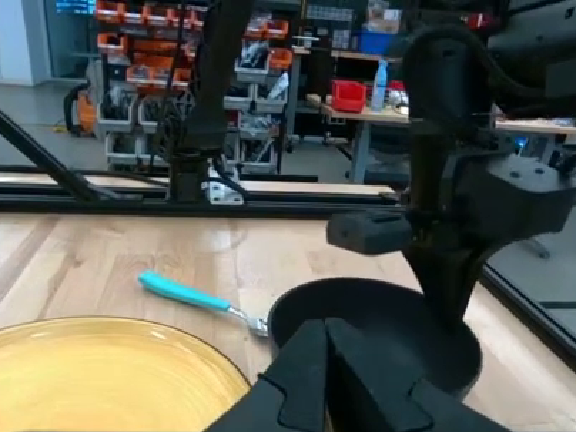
The up/down offset of the plate at x=33, y=399 from the tool axis, in the gripper frame, is 15.7cm down.
To bring the tool in line with the spoon at x=198, y=298, nudge it left.
The forward distance from the fingertips along the approach axis to the plate at x=33, y=399 is 17.9cm.
Measured sideways from the fingers, the position of the plate at x=33, y=399 is 18.9cm to the left.
In the gripper's forward direction, the gap from the tips to the spoon at x=198, y=298 measures 32.2cm.
